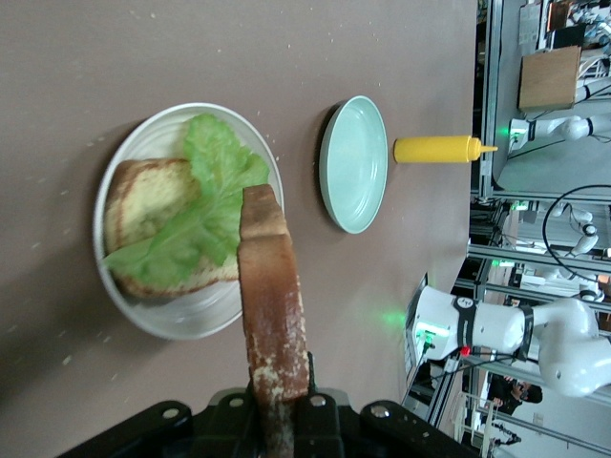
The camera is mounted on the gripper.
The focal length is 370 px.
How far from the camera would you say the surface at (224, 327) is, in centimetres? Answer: 38.6 centimetres
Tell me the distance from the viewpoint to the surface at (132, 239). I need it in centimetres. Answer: 26.1 centimetres
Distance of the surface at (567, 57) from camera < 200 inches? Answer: yes
